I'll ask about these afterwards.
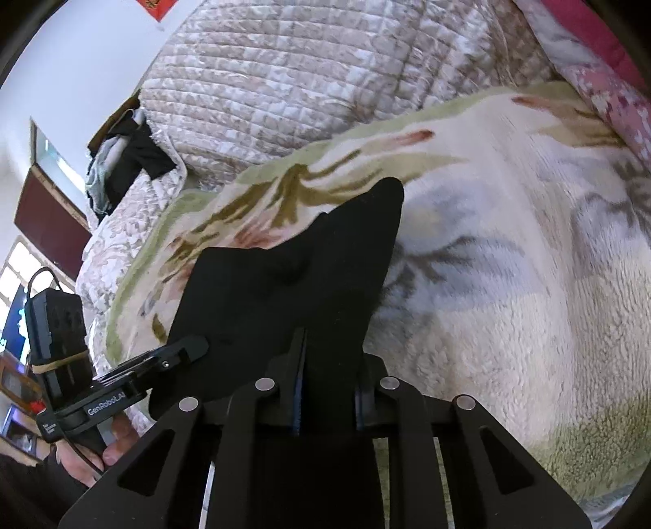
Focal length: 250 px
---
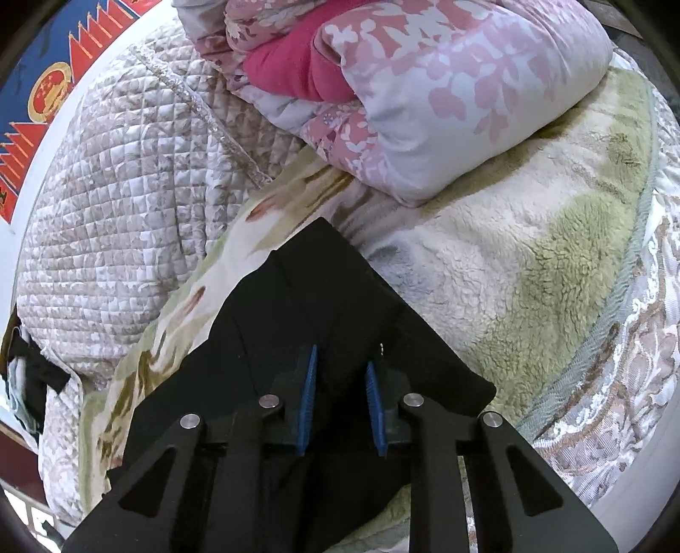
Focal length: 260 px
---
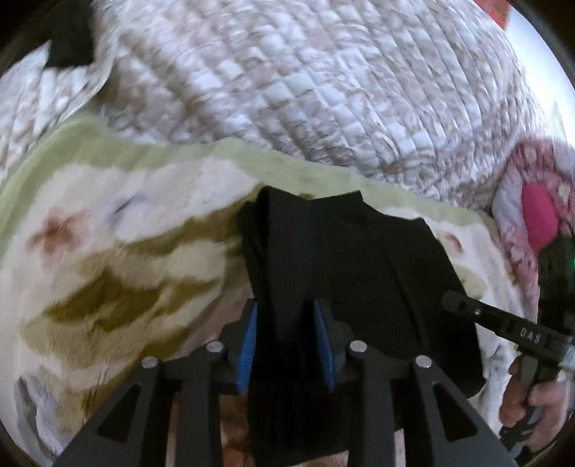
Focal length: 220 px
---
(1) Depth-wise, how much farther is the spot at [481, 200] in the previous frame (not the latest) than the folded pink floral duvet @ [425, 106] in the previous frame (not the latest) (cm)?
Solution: 4.1
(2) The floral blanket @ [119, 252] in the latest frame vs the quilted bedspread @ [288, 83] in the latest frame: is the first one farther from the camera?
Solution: No.
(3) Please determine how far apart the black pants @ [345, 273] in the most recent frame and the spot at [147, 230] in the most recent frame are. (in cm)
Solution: 15.0
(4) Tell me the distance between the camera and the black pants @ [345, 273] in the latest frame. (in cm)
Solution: 16.3
